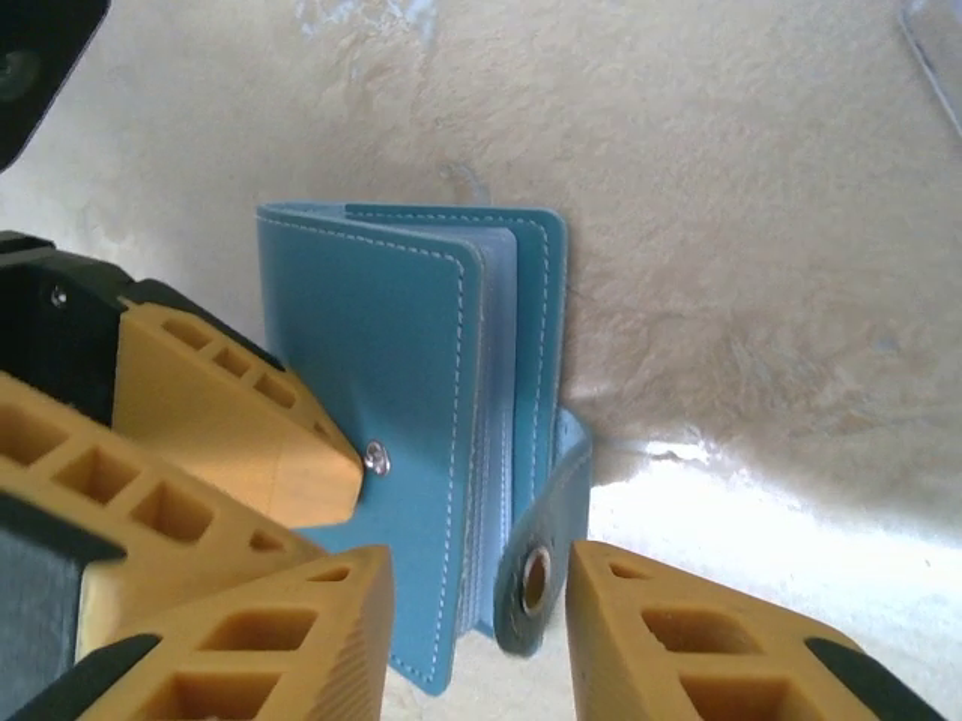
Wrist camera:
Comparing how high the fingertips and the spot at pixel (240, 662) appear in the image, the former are higher.
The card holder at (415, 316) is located 49 mm from the end effector's fingertips.
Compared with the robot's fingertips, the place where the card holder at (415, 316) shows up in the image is higher.
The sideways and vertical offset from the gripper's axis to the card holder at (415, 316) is 13 mm to the left and 27 mm up.
